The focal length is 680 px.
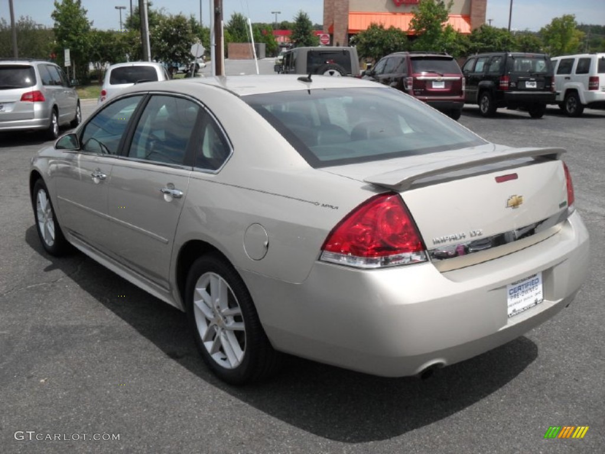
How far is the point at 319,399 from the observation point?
3.38 meters

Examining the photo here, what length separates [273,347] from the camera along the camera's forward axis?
3.17 meters

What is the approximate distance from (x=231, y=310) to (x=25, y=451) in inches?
44.0

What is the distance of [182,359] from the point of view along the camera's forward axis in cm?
384

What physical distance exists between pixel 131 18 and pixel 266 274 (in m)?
54.5

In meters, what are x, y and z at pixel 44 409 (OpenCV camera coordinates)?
(-1.26, 0.89, 3.30)

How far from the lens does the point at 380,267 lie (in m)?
2.76

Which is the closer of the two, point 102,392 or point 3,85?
point 102,392

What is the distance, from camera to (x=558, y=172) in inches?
137

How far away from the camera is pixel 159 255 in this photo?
3.87 m

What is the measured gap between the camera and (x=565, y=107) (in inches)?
799

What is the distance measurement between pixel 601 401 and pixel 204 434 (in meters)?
1.93

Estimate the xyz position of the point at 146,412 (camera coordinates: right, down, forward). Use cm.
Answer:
(-75, 90, 325)

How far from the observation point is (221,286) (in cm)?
342

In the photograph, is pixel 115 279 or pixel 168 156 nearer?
pixel 168 156

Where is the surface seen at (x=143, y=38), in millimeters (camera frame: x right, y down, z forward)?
(-6919, -8234, 29453)

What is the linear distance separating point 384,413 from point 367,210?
1.06m

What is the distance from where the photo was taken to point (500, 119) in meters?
18.9

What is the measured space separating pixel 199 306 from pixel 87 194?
161cm

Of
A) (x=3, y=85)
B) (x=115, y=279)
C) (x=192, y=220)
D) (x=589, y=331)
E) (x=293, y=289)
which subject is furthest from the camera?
(x=3, y=85)

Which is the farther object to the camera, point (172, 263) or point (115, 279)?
point (115, 279)

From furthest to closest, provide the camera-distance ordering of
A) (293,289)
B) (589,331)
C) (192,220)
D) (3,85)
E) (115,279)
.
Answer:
(3,85)
(115,279)
(589,331)
(192,220)
(293,289)

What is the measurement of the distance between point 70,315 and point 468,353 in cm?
279
